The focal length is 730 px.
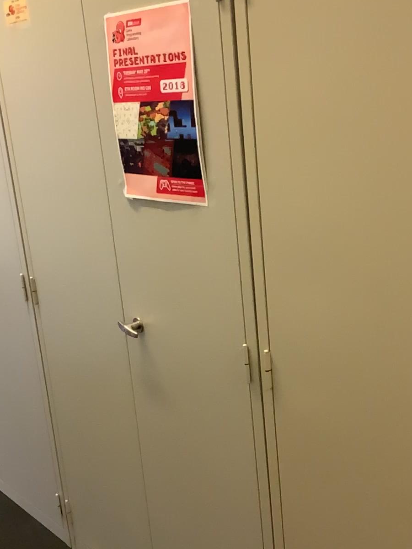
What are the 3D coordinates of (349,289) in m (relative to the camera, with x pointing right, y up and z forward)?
(0.26, -0.03, 1.34)

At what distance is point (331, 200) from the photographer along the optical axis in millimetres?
1319

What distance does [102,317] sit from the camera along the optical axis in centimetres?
203

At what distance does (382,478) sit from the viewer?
4.59 feet

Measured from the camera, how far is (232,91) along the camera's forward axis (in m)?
1.43

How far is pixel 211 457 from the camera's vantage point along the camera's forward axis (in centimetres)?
182

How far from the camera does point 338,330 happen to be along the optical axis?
1388 mm

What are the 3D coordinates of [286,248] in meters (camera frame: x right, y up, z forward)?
(0.16, 0.05, 1.43)

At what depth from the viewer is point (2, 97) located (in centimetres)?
215

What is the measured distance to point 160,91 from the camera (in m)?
1.58

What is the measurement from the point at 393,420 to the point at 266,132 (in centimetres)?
58

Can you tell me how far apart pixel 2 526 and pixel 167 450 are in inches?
43.0

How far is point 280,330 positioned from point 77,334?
846 millimetres

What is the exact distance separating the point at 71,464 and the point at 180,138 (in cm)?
130

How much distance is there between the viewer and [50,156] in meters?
2.02

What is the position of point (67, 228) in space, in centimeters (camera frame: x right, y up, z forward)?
(-39, 13, 205)
